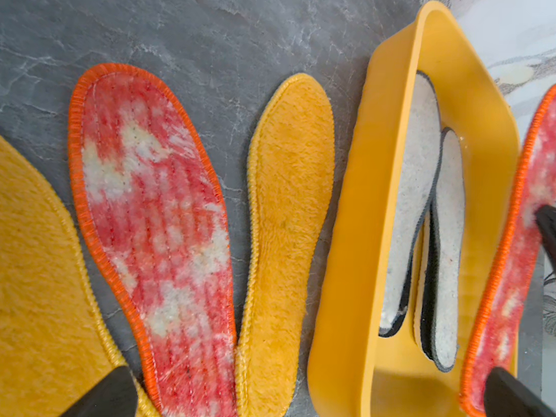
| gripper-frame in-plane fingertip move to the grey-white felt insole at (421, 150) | Right 0.108 metres and down 0.029 metres. |
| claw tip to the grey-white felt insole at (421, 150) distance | 0.282 metres. |
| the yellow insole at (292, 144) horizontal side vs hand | Left. |
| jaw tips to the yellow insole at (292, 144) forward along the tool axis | 0.179 metres. |
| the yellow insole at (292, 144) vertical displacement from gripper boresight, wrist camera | Up 0.005 metres. |
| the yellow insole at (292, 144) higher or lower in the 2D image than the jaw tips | Higher. |
